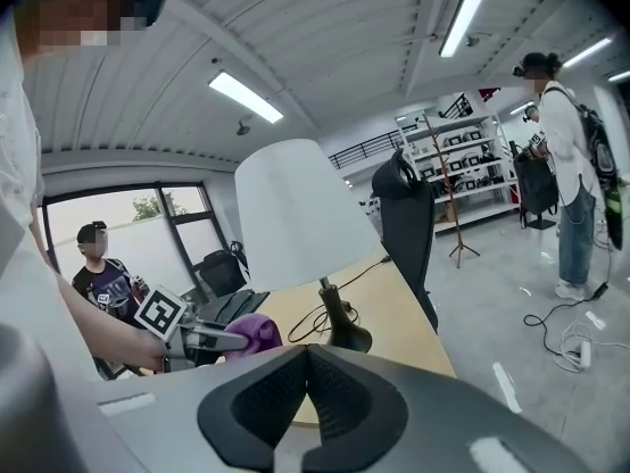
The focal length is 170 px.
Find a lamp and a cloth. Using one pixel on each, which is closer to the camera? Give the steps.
Lamp: at (300, 220), depth ≈ 18.2 cm
Cloth: at (254, 337), depth ≈ 26.9 cm
Comparison: 18.2 < 26.9
Closer: lamp
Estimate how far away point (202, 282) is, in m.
2.501
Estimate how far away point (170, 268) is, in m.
2.173
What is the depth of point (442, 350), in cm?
21.4
